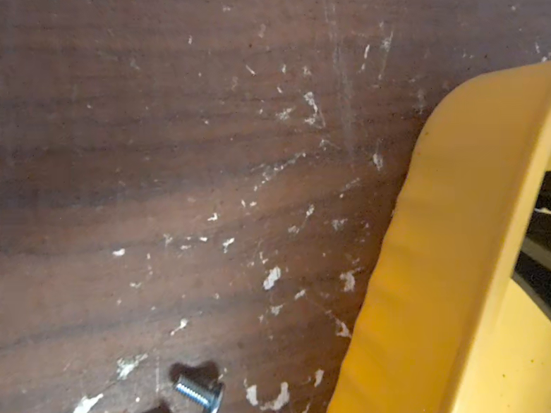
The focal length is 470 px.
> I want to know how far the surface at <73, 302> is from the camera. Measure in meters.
0.141 meters.
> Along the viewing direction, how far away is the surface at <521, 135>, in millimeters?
122 millimeters.
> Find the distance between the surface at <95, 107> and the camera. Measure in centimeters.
13.5 centimeters.
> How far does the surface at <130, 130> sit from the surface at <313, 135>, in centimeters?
6.0 centimeters.
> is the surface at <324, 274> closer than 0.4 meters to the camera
Yep.
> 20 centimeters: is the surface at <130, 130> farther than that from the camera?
Nope.
